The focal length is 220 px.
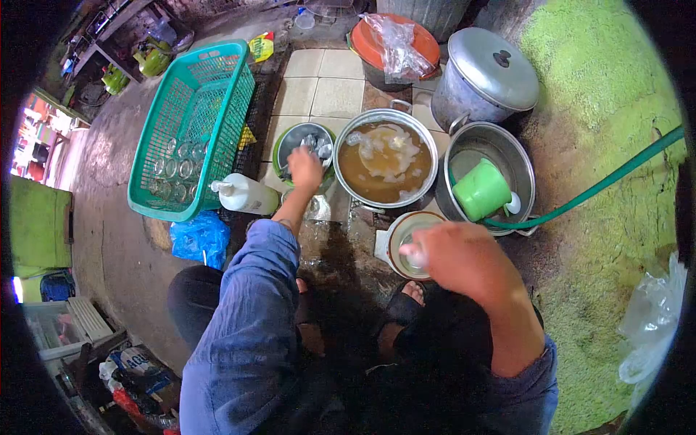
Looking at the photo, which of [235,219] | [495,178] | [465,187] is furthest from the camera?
[235,219]

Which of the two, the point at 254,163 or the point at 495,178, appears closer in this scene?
the point at 495,178

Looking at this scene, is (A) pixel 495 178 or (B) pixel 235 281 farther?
(A) pixel 495 178

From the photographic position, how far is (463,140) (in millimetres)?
675

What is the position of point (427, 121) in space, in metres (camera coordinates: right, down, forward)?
(0.297, -0.365, 0.804)

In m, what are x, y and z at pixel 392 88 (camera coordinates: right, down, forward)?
(0.143, -0.447, 0.711)

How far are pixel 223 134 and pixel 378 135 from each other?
47.2 cm

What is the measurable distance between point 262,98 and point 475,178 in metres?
0.779

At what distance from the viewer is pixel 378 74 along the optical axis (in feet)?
2.129

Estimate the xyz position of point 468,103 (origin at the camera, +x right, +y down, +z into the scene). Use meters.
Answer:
(0.349, -0.328, 0.551)

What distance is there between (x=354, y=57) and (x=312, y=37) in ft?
0.756

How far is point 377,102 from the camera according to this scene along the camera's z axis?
80.7 centimetres

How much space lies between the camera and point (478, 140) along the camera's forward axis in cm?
66.8

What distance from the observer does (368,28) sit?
56.3 centimetres

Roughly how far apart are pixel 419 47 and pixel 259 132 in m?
0.666

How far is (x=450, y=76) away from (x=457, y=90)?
5.5 centimetres

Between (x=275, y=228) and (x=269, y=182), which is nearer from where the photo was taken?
(x=275, y=228)

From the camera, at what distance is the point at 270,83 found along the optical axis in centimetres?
76.0

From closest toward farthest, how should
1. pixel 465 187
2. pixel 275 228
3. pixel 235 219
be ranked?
pixel 275 228, pixel 465 187, pixel 235 219

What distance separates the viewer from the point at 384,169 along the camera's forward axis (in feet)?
2.053

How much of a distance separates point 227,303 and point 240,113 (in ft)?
2.122

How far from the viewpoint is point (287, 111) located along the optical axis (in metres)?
0.814

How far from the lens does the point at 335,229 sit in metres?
0.787
